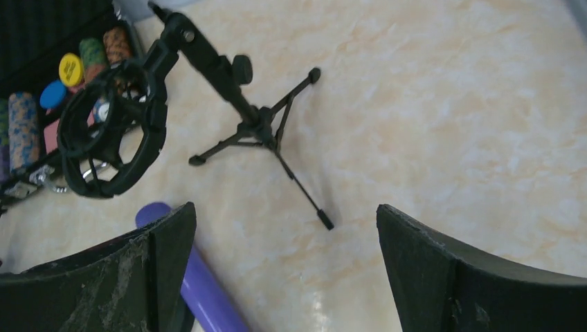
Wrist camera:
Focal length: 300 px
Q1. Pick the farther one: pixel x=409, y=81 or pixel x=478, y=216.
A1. My answer is pixel x=409, y=81.

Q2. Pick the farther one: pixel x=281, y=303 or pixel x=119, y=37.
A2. My answer is pixel x=119, y=37.

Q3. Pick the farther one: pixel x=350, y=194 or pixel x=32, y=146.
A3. My answer is pixel x=32, y=146.

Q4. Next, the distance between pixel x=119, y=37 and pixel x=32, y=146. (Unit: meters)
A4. It comes to 0.210 metres.

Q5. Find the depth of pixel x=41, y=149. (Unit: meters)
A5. About 0.444 metres from the camera.

